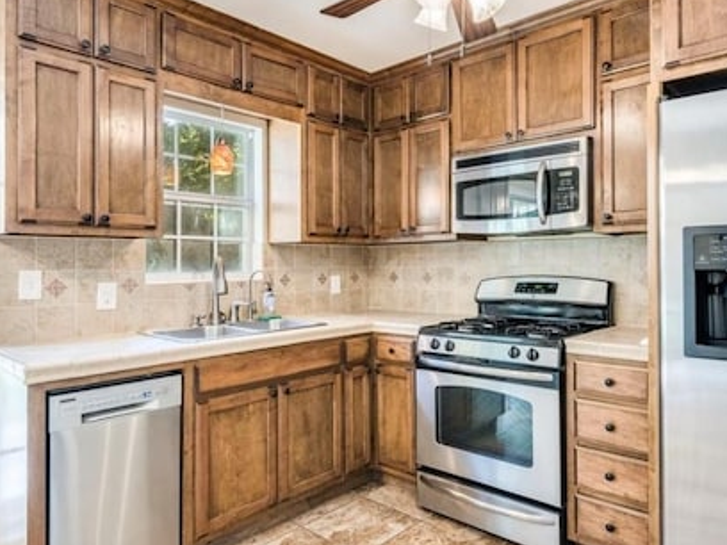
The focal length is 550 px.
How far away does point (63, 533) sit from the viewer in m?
1.96

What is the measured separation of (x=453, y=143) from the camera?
3128 millimetres

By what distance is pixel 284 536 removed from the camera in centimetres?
259

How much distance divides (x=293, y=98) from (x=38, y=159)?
138cm

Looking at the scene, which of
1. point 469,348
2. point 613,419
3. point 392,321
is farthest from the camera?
point 392,321

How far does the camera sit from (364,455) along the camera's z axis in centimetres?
309

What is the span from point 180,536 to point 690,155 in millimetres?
2369

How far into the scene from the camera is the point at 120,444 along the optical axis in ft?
6.83

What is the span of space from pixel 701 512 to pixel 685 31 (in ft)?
5.05

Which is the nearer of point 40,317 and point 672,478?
point 672,478

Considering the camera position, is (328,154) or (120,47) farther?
(328,154)

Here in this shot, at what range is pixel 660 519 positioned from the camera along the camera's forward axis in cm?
176

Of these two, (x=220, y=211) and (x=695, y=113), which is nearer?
(x=695, y=113)

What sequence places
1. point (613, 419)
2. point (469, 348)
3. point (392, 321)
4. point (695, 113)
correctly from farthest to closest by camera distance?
1. point (392, 321)
2. point (469, 348)
3. point (613, 419)
4. point (695, 113)

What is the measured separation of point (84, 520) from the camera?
6.58ft

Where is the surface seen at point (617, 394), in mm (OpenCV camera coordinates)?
(1027, 492, 2145)

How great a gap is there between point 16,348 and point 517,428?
7.02 feet

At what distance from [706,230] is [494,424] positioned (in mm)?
1317

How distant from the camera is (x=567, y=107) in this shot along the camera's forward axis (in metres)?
2.64

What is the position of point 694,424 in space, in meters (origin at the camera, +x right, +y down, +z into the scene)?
(1.05, 0.48, 1.67)

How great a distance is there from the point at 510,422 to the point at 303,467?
1063 millimetres

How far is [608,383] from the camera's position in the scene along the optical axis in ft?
7.11

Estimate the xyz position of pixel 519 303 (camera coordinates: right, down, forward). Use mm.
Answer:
(901, 179, 3089)
